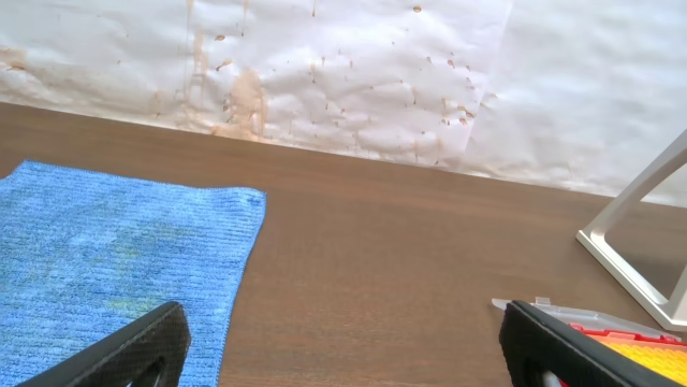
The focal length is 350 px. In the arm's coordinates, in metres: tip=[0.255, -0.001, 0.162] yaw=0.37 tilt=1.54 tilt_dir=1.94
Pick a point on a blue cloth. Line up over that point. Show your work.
Blue cloth: at (120, 245)
Spot straight below the gripper: below the image
Error right in the image ≈ -0.196 m
Error up in the image ≈ 0.190 m
Image right, in the arm's axes = (cos(yaw), sin(yaw)) = (cos(0.37), sin(0.37)) = (0.932, 0.362)
Image up, in the arm's axes = (-sin(yaw), cos(yaw)) = (-0.362, 0.932)
Move = error right × image right + error up × image up = -0.196 × (0.932, 0.362) + 0.190 × (-0.362, 0.932) = (-0.251, 0.106) m
Goal = tip + move = (0.255, -0.001) + (-0.251, 0.106) = (0.004, 0.105) m
Distance to move = √((-0.251)² + 0.106²) = 0.272 m
Already lined up (within 0.02 m)? 0.272 ≥ 0.02, so no
